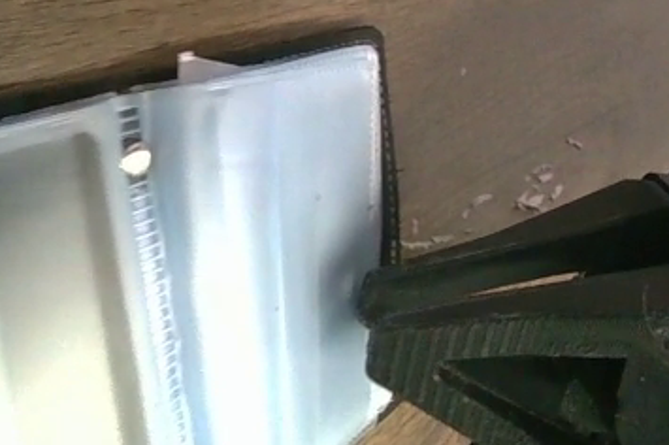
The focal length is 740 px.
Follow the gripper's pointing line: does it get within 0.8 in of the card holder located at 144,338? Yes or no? no
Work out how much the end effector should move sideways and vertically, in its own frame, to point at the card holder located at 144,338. 1.0 in left, 0.8 in down
